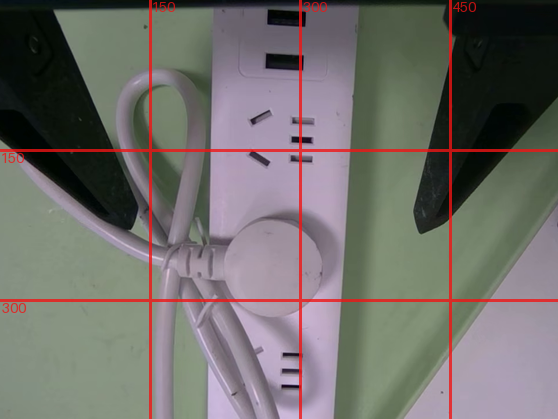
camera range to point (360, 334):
0.169 meters.
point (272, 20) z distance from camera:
0.123 meters.
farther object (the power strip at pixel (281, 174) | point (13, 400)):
Point (13, 400).
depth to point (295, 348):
0.138 meters.
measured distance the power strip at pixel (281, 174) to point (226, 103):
0.030 meters.
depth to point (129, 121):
0.152 meters.
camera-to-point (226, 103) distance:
0.126 meters.
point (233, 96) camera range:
0.126 meters.
